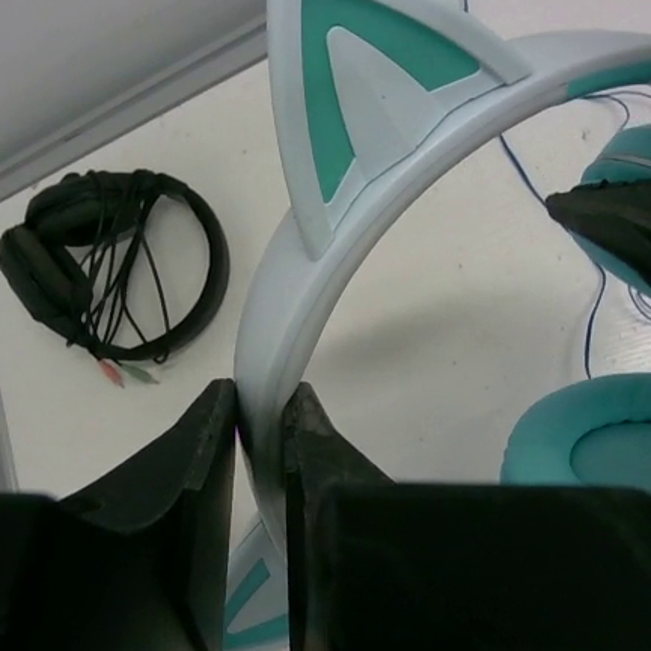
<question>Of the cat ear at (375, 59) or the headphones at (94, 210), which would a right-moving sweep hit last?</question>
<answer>the cat ear</answer>
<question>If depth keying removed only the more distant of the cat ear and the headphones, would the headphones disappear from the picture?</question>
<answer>yes</answer>
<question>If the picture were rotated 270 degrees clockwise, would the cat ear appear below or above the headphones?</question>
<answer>above</answer>
